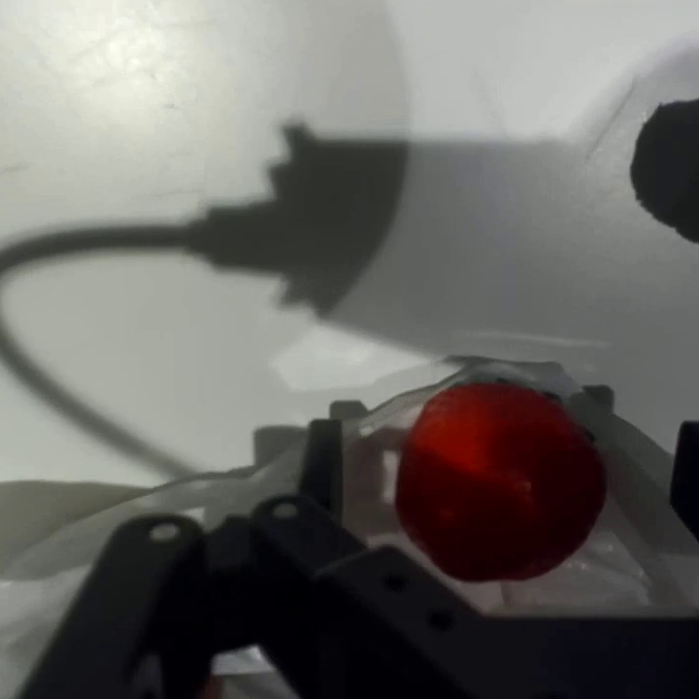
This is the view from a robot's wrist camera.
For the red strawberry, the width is 4.7 centimeters.
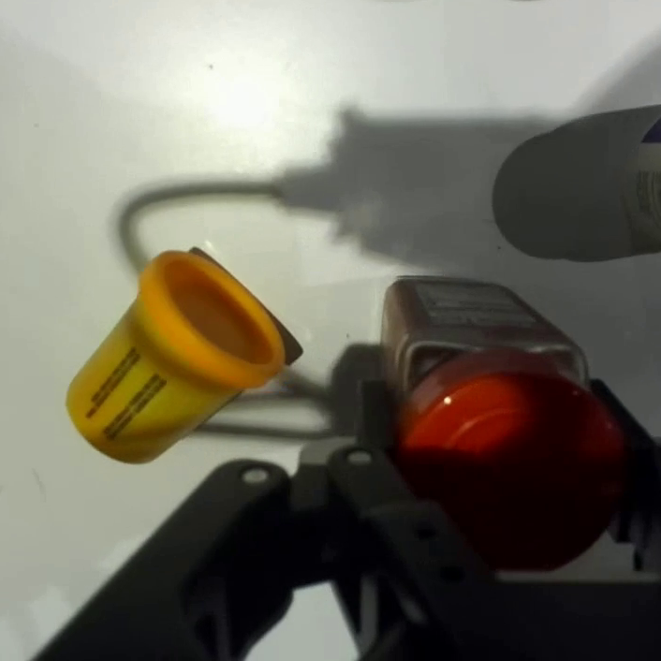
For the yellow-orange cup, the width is 4.0 centimeters.
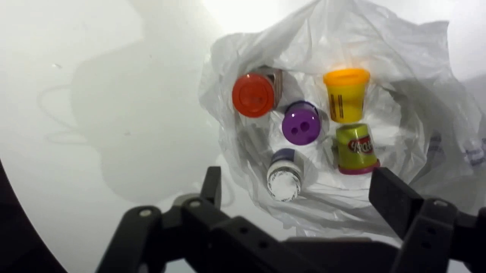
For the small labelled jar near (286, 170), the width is 4.3 centimeters.
